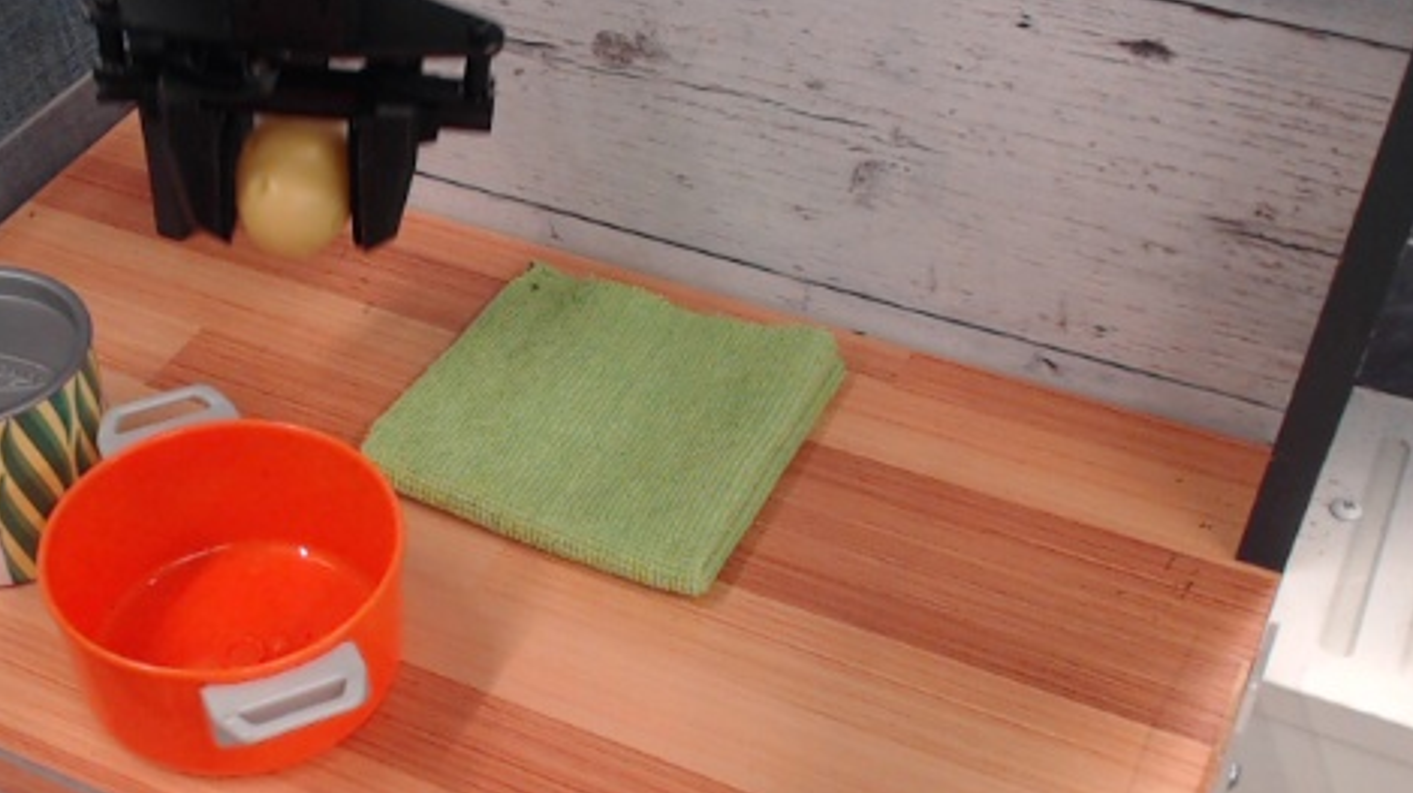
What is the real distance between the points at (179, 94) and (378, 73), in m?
0.051
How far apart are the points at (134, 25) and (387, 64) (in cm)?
6.2
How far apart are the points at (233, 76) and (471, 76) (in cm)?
6.0
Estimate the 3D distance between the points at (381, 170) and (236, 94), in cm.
4.1
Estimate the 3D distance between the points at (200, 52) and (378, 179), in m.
0.054
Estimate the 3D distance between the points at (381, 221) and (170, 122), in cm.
6.1
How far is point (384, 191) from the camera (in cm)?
47.5
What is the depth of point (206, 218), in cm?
48.6
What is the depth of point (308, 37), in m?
0.439
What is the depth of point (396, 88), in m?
0.456
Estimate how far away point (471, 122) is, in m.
0.467
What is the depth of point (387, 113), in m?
0.454
